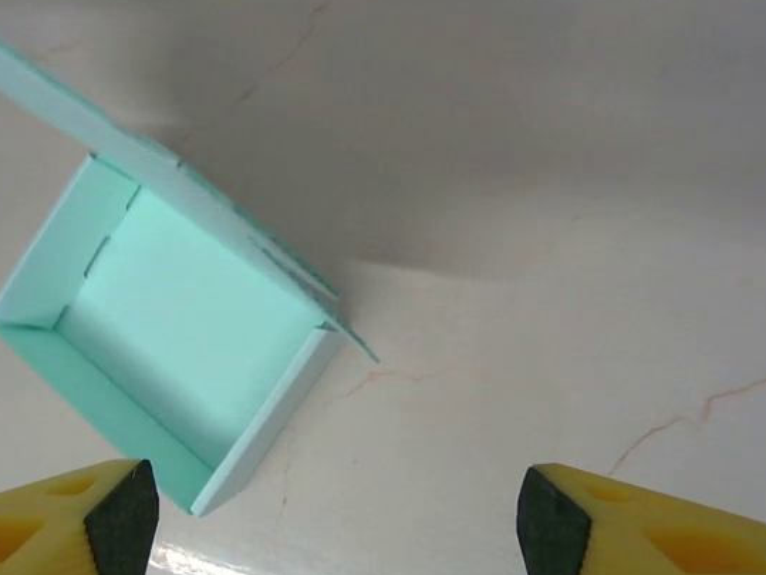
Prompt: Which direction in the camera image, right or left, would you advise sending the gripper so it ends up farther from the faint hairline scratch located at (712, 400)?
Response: Left.

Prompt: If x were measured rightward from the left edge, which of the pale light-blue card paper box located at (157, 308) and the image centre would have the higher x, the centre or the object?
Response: The centre.

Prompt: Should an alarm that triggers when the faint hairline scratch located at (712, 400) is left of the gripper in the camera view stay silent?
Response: Yes.

